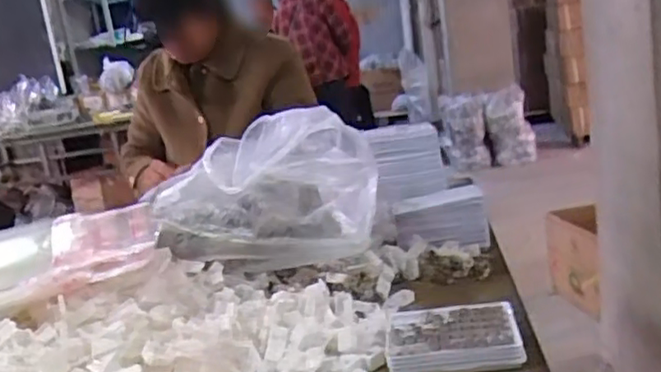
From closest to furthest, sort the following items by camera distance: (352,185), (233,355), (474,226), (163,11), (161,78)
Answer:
(233,355) < (352,185) < (474,226) < (163,11) < (161,78)

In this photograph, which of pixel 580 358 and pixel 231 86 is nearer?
pixel 231 86

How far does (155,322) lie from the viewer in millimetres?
635

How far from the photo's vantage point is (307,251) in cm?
76.4

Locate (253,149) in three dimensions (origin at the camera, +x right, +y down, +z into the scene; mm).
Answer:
(-90, -43, 782)

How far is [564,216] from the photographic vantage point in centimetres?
227.9

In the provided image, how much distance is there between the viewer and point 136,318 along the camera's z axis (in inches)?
24.63

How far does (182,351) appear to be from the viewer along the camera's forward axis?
59.9 centimetres

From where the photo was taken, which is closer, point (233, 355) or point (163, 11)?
point (233, 355)

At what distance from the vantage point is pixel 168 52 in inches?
55.27

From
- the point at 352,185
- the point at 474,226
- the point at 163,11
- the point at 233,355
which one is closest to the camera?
the point at 233,355

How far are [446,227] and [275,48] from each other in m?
0.588

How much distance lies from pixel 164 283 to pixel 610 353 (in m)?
1.657

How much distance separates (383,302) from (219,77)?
775 mm

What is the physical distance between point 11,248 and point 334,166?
383 mm

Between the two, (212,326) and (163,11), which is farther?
(163,11)

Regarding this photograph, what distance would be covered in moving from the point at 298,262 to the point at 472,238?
10.95 inches

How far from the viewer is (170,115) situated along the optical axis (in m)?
1.525

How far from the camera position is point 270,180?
2.646 ft

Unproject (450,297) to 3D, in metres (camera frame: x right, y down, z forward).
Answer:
(0.150, 0.140, 0.833)

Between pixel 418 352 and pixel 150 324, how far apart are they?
0.842 ft

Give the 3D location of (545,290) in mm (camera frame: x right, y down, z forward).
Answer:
(806, 390, 2491)

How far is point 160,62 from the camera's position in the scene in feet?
4.774
